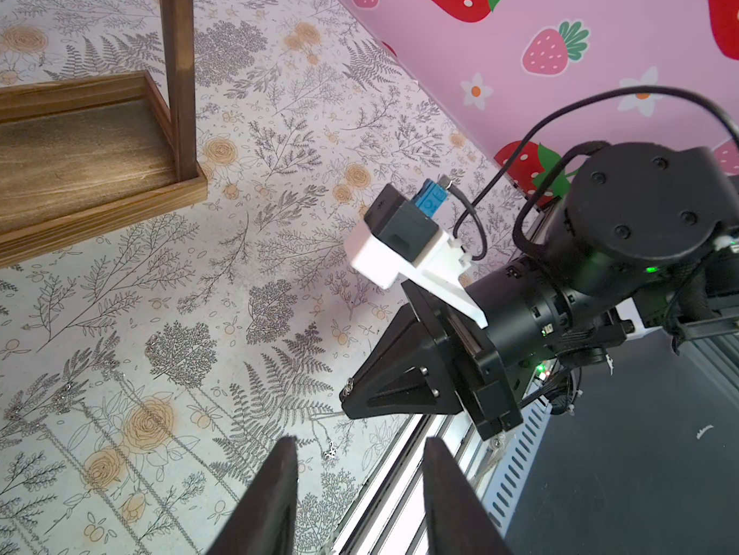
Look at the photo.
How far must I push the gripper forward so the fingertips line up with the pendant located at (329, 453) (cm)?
17.0 cm

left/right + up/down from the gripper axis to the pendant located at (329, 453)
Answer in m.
left: 0.039 m and down: 0.247 m

